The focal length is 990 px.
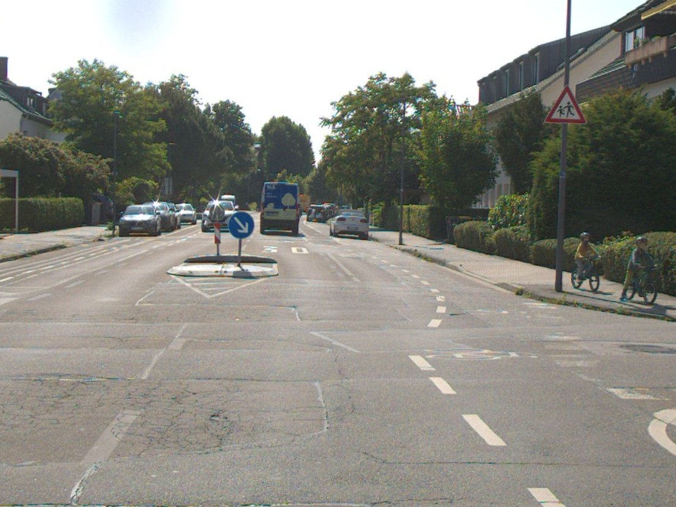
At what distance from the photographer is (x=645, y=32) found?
33238mm

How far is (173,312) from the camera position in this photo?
46.2ft

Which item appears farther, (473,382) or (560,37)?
(560,37)

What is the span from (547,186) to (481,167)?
19510 mm

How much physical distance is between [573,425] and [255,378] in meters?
3.03

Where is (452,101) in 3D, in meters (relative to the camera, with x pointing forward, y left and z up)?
(47.23, -5.49, 6.92)

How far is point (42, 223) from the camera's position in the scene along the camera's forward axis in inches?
1794

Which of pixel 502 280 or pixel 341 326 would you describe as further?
pixel 502 280

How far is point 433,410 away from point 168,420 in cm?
197

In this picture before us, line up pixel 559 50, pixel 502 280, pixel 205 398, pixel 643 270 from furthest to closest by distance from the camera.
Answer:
pixel 559 50
pixel 502 280
pixel 643 270
pixel 205 398

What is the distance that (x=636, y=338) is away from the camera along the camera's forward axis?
12.1 metres

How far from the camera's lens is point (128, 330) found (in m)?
11.9

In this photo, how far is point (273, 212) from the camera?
167ft

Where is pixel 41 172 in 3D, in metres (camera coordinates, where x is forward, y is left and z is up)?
(54.47, 16.43, 4.28)

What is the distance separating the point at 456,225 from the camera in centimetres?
3952

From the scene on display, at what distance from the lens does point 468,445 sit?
21.1 ft

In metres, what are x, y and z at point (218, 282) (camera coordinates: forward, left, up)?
(19.08, 2.29, -0.53)

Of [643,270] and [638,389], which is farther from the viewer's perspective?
[643,270]

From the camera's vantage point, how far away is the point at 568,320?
46.8 ft

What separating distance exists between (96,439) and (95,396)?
150cm

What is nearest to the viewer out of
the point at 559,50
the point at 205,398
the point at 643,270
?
the point at 205,398

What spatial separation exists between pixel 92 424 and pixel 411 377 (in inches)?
126

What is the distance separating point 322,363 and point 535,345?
113 inches
